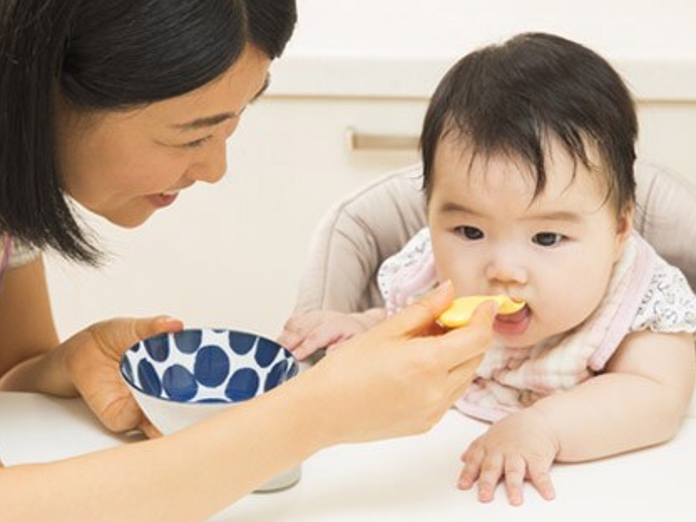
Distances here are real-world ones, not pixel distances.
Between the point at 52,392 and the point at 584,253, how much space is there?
463 mm

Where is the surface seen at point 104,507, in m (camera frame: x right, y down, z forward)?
(-0.16, 0.16, 0.93)

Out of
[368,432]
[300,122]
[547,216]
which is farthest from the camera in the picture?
[300,122]

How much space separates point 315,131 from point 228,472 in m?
1.06

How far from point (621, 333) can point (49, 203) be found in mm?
493

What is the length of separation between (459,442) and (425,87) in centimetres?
84

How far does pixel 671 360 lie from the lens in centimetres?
123

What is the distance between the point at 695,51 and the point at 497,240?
78 cm

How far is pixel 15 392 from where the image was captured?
1269 millimetres

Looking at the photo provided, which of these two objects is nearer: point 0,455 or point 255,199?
point 0,455

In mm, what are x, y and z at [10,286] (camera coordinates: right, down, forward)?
(-329, 25, 1417)

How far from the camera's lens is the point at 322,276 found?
1.50 m

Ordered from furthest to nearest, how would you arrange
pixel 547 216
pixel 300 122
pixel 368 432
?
1. pixel 300 122
2. pixel 547 216
3. pixel 368 432

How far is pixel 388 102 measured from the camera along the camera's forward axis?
193 centimetres

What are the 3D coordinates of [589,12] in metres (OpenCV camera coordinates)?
(0.34, -0.35, 2.07)

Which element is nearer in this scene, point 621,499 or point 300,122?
point 621,499

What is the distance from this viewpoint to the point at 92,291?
6.96 feet

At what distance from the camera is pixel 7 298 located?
1.41 m

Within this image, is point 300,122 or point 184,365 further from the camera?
point 300,122

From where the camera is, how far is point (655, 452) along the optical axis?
3.71 feet

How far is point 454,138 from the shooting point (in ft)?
4.05

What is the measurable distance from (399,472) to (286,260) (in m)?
1.00

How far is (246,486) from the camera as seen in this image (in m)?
0.97
